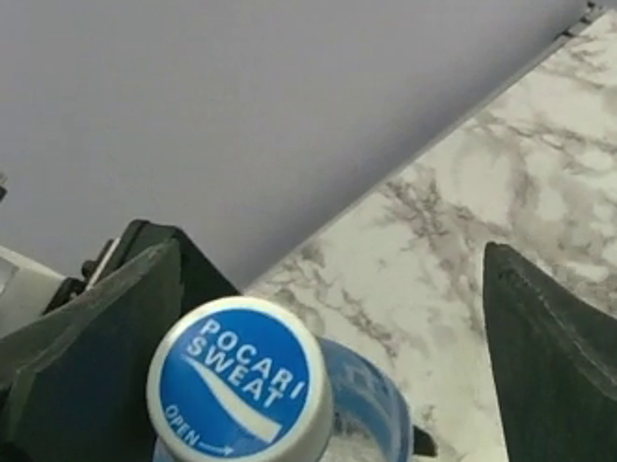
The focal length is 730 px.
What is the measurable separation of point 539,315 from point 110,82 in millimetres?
598

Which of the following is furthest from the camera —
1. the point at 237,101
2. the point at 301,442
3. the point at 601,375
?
the point at 237,101

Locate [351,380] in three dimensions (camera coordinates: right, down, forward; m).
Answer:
(0.010, 0.034, 0.168)

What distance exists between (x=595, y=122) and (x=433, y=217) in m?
0.206

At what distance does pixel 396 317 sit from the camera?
2.400 ft

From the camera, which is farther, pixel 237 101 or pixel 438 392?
pixel 237 101

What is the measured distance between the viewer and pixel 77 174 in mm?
679

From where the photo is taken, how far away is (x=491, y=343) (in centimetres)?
13.7

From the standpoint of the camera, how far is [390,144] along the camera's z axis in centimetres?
86.1

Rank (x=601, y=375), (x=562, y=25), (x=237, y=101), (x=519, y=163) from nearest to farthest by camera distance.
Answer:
1. (x=601, y=375)
2. (x=237, y=101)
3. (x=519, y=163)
4. (x=562, y=25)

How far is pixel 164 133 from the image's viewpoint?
700mm

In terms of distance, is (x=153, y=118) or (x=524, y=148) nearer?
(x=153, y=118)

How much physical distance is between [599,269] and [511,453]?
60.2 cm

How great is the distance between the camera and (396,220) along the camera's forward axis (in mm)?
801

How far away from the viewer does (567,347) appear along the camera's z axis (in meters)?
0.089

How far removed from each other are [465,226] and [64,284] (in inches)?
23.11

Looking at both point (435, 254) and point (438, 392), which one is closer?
point (438, 392)

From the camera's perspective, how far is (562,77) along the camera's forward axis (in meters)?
0.825

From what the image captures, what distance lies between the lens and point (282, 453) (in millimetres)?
111

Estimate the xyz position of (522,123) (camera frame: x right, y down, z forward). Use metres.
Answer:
(0.243, -0.121, 0.808)

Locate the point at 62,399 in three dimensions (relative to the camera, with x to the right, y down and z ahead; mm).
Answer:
(-29, 20, 92)

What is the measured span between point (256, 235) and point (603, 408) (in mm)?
764

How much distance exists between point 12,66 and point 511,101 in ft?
1.752
